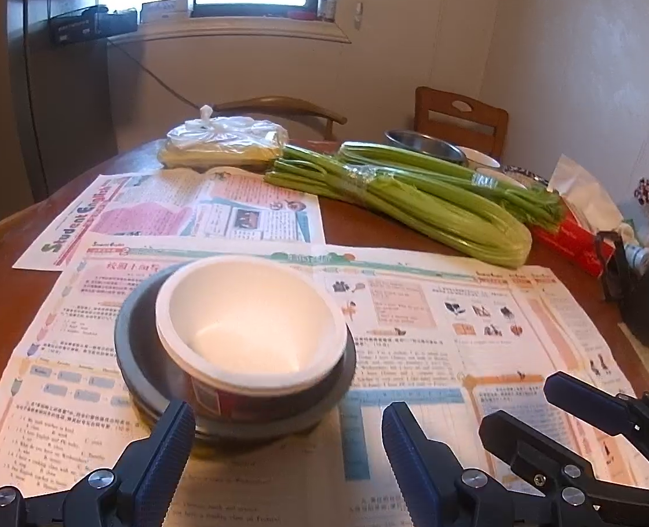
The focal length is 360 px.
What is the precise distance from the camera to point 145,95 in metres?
1.168

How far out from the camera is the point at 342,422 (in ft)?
0.774

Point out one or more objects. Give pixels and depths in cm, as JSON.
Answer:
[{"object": "grey bowl", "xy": [137, 341], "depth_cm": 17.7}]

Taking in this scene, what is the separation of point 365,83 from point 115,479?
1.501 metres

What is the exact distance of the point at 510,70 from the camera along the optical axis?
117.1cm

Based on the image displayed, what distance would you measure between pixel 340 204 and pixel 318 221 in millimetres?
70

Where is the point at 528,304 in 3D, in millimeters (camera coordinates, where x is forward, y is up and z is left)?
(395, -43, -257)

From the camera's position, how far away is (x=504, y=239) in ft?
1.424

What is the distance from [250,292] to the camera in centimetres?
23.4

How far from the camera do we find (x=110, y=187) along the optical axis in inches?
19.11

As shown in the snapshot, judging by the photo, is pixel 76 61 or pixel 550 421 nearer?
pixel 550 421

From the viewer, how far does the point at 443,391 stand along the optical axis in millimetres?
269

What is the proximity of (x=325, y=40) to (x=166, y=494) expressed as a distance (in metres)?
1.464

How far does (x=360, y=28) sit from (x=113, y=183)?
3.815 feet

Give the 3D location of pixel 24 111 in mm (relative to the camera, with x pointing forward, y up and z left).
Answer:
(574, 404, 691)

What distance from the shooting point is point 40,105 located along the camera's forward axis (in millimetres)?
640

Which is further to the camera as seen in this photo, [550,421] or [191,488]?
[550,421]

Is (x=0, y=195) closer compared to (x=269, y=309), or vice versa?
(x=269, y=309)
